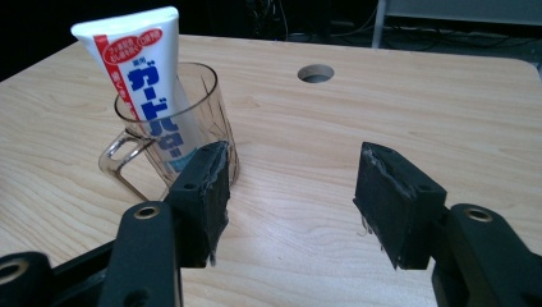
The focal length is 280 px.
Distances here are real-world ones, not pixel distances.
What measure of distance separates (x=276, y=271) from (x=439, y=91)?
0.273m

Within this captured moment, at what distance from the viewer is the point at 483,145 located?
0.257m

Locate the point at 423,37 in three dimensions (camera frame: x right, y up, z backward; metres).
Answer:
(0.924, 0.696, -1.663)

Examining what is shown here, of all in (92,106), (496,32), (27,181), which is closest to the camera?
(27,181)

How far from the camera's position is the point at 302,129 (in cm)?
30.4

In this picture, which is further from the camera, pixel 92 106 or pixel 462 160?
pixel 92 106

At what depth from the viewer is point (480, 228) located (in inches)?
2.38

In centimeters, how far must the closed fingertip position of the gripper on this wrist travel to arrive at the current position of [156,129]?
11.2

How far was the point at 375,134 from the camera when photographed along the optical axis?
284 mm

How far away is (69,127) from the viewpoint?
1.207ft

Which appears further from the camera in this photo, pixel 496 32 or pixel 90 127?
pixel 496 32

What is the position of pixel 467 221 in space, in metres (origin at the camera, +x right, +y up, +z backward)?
(0.044, -0.015, -0.062)

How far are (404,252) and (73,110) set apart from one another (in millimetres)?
464

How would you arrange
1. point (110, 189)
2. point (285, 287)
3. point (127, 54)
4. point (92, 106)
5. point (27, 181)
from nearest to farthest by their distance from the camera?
1. point (127, 54)
2. point (285, 287)
3. point (110, 189)
4. point (27, 181)
5. point (92, 106)

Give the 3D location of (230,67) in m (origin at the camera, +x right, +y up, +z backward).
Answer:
(-0.061, 0.132, -0.425)

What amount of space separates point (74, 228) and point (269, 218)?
180 millimetres

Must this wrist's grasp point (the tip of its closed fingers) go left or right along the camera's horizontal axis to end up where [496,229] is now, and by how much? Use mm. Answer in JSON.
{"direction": "right", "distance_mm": 40}

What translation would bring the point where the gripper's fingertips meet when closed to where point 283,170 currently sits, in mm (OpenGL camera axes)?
(3, -10, -155)

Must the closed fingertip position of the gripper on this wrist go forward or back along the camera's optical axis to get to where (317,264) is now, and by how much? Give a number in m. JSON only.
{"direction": "forward", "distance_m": 0.089}

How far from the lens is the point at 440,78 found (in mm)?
336

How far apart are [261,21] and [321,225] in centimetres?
167.5

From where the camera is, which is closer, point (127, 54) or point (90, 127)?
point (127, 54)

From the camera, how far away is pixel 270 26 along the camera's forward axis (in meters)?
1.736

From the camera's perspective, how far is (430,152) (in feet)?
0.849

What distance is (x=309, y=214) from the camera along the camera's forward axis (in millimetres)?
231

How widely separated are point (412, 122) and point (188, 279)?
10.21 inches

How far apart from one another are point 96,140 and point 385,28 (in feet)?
6.217
